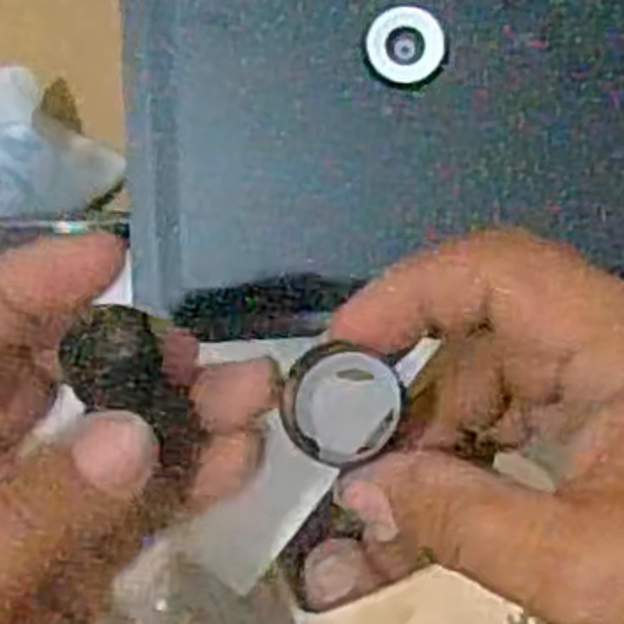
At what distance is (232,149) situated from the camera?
407mm

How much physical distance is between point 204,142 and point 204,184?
0.015m

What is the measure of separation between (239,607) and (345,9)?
9.54 inches

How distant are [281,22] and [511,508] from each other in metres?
0.224

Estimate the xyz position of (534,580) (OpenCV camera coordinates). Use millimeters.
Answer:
(47, 56, 241)

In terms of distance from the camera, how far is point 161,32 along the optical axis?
15.62 inches

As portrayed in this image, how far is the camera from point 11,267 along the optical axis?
0.261 metres

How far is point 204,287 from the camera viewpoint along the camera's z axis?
405mm

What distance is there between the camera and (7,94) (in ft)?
1.413

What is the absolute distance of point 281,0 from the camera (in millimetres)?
408

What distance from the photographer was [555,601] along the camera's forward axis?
0.784 feet

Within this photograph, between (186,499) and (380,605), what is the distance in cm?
14.2

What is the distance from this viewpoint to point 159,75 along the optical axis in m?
0.397

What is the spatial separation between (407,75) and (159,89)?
0.085 metres

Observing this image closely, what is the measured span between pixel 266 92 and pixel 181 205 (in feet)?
0.166

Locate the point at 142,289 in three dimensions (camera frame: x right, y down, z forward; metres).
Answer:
(-0.057, -0.008, 0.397)

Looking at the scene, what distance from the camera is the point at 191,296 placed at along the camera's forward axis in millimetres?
404

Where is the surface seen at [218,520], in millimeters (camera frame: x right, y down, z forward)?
(-31, 68, 385)
